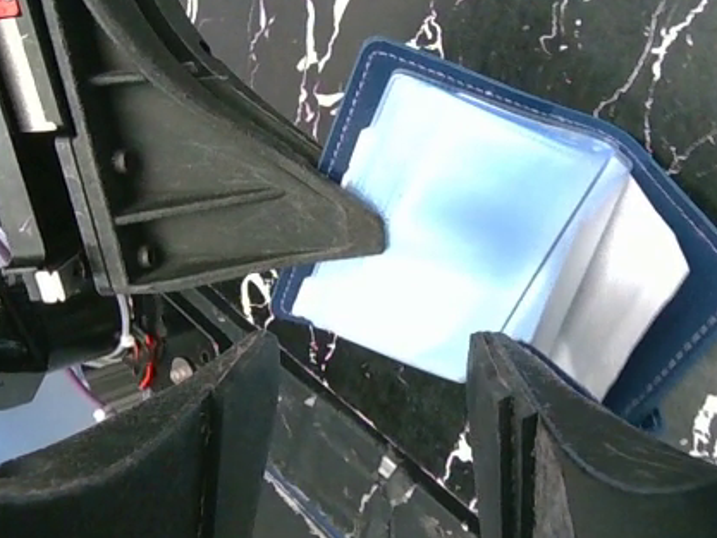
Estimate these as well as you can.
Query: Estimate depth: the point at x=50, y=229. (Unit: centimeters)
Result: 19.4 centimeters
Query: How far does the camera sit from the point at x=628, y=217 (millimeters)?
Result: 192 millimeters
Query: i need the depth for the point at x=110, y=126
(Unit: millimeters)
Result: 196 millimeters
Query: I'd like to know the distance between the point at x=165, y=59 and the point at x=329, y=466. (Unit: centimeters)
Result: 22.7 centimeters
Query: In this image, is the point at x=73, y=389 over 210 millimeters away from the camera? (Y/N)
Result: Y
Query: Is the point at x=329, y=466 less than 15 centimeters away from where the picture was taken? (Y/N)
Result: N
